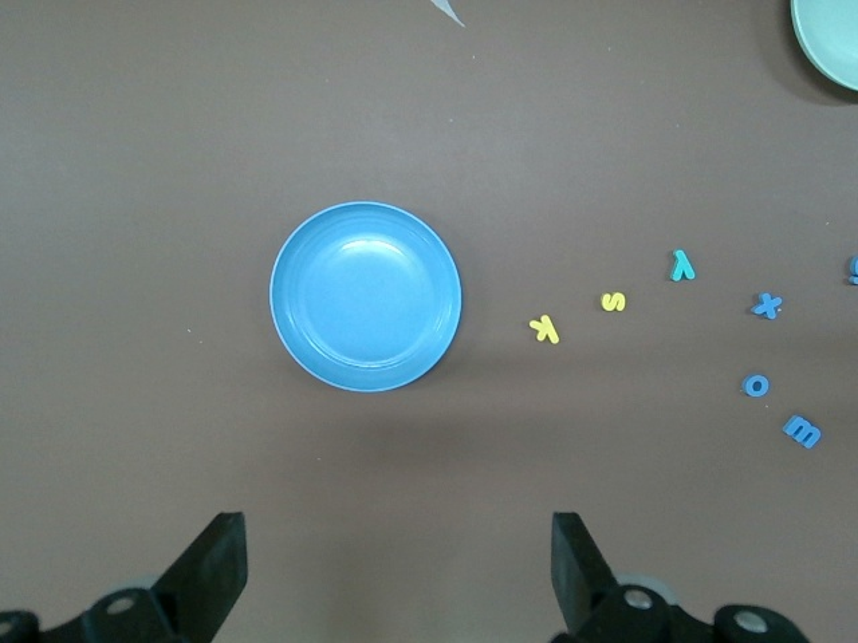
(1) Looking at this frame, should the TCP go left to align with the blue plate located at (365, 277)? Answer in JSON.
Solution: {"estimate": true}
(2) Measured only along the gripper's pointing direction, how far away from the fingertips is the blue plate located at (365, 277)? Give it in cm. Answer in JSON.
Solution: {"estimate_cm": 39.3}
